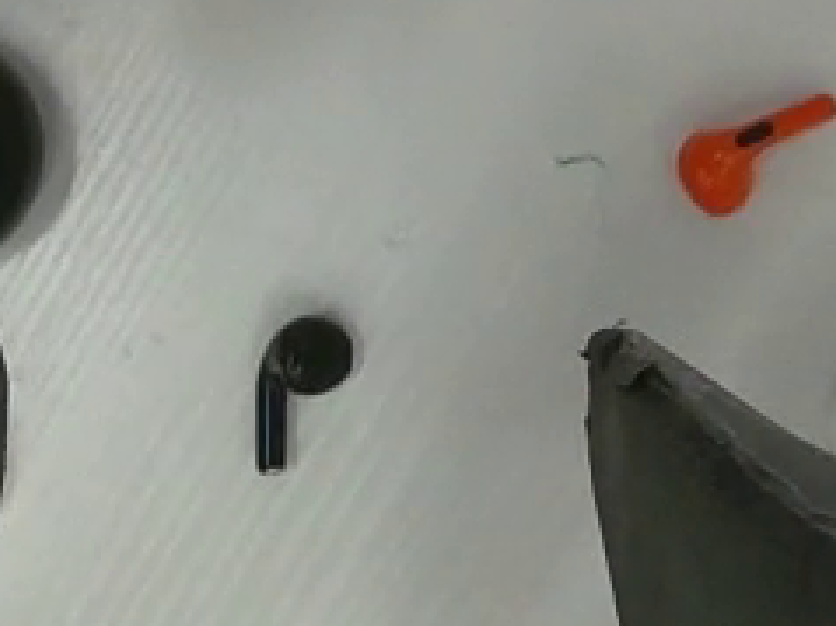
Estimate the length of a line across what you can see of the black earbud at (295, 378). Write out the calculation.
Physical size ≈ 2.8 cm
Edge pixels: (255, 436), (335, 322)
Size in pixels = √((335 - 255)² + (436 - 322)²) = 139 px
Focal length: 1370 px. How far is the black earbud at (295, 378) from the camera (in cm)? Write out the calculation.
Distance = focal length × physical size / size in pixels = 1370 × 2.8 / 139 = 27.6 cm
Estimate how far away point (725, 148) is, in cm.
25.2
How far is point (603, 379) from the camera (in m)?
0.143
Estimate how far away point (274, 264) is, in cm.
27.3
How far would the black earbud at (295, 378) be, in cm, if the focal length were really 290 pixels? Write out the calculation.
Distance = focal length × physical size / size in pixels = 290 × 2.8 / 139 = 5.8 cm
